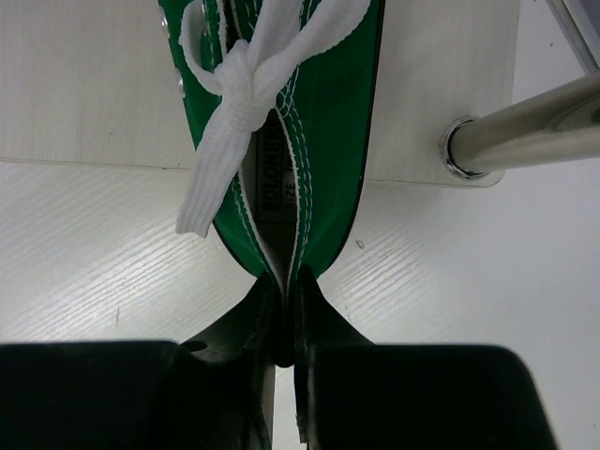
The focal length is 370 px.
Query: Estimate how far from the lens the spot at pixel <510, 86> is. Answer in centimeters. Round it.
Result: about 18 cm
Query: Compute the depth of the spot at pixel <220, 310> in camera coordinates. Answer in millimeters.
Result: about 240 mm
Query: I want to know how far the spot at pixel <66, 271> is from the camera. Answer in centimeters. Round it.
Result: about 23 cm
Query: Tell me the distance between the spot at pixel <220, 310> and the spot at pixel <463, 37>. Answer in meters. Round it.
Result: about 0.21 m
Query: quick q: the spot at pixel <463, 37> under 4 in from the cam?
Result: no
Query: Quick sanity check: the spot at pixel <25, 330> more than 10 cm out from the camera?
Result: yes
